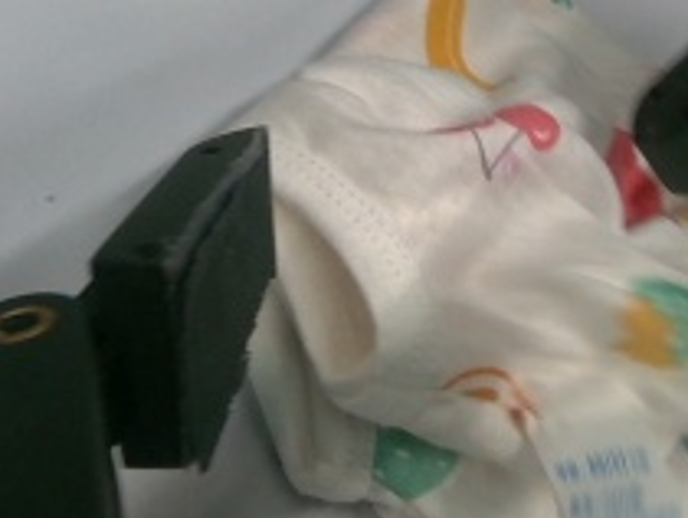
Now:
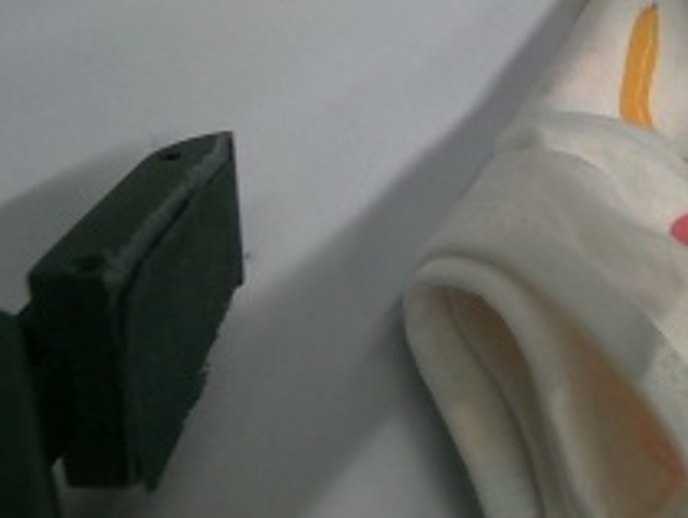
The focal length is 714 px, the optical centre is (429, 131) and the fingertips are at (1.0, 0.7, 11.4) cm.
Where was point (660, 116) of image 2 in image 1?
[475, 62]
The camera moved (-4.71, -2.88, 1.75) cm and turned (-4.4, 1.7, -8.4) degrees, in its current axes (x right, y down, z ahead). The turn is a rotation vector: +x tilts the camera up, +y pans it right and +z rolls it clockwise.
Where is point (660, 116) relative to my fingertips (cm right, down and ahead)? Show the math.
Same point in image 1: (475, 62)
Lens distortion: small
With the camera's turn undone = (475, 62) rotated by (4.4, -1.7, 8.4) degrees = (468, 12)
Shift in x = 468 - 660 = -192 px
Pixels from centre = 468 - 429 = 39 px
Depth = (focal length * move right - pixels from centre * move ahead) / shift = (714 * (-4.71) - 39 * 1.75) / (-192) = (-3362.94 - 68.25) / (-192) = -3431.19 / (-192) = 17.9 cm
Right of the camera = (x - centre x) * depth / focal length = (660 - 429) * 17.9 / 714 = 5.8 cm
Down from the camera = (y - centre y) * depth / focal length = (116 - 131) * 17.9 / 714 = -0.4 cm
From the fingertips = (right, down, depth) - fingertips = (5.8, -0.4, 17.9) - (1.0, 0.7, 11.4) = (4.8, -1.1, 6.5) cm
Between the fingers? no
